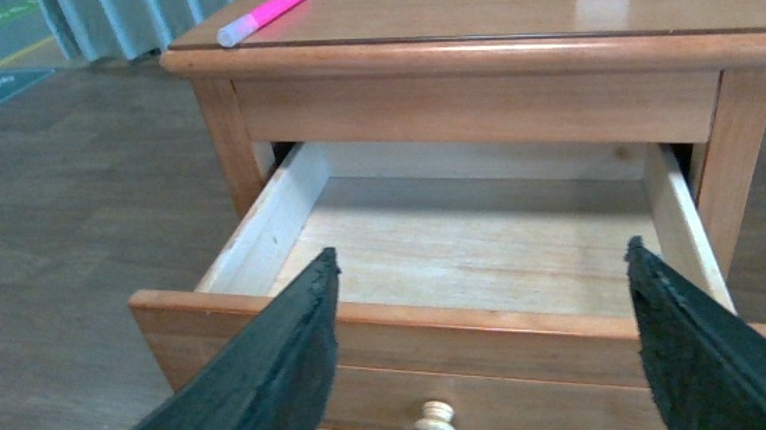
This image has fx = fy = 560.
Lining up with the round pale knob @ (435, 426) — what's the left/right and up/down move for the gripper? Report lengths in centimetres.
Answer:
Left by 0.5 cm and down by 23.1 cm.
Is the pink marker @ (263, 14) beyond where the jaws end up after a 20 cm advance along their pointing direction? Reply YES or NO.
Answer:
YES.
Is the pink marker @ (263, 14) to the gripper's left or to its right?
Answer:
Left.
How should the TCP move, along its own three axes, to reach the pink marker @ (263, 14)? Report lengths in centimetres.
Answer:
Left by 15.0 cm, down by 7.6 cm and forward by 38.4 cm.
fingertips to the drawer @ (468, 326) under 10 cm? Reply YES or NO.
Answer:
NO.
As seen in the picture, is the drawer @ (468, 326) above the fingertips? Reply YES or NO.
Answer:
NO.
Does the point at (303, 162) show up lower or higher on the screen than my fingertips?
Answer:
Higher.
